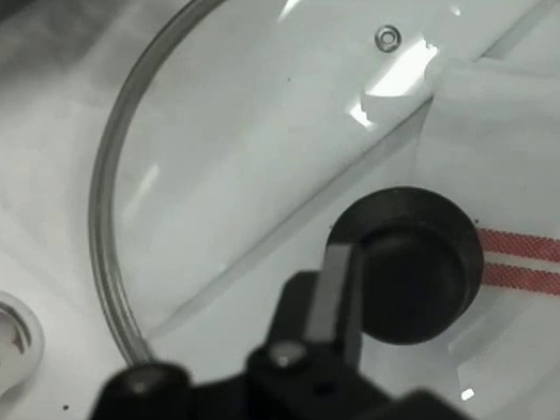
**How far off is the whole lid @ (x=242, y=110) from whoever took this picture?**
Approx. 12.7 inches

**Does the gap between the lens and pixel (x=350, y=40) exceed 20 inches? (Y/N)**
N

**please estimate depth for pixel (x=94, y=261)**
Approx. 13.3 inches

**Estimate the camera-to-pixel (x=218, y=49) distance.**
Approx. 12.5 inches

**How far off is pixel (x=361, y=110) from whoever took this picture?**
Approx. 12.4 inches

